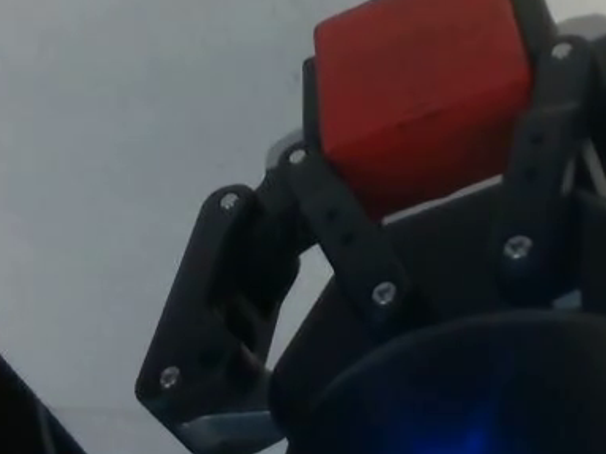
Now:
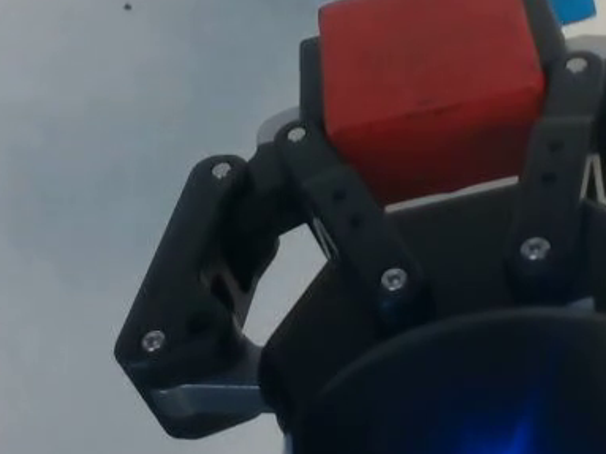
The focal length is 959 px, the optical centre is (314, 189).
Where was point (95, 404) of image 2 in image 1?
[36, 230]
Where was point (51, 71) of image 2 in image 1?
out of view
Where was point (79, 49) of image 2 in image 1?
out of view
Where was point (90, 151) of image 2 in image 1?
out of view
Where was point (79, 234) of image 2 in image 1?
out of view
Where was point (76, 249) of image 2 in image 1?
out of view
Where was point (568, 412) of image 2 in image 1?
on the gripper
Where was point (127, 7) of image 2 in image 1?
out of view
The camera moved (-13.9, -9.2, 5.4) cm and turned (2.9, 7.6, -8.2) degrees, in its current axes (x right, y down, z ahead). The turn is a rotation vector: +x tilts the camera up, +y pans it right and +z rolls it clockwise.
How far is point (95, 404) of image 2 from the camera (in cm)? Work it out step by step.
In image 1: (36, 230)
Lens distortion: small
Corrected for the turn = (36, 230) rotated by (-2.9, -7.6, 8.2) degrees = (-116, 230)
Parallax in x = -116 − 95 = -211 px
Pixels from centre = -116 − 314 = -430 px
Depth = (focal length × move right − pixels from centre × move ahead) / parallax = (959 × (-13.9) − (-430) × 5.4) / (-211) = (-13330.1 − (-2322)) / (-211) = -11008.1 / (-211) = 52.2 cm
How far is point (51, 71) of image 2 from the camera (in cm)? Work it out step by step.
In image 1: out of view, so can't triangulate
Estimated depth ≈ 37.9 cm
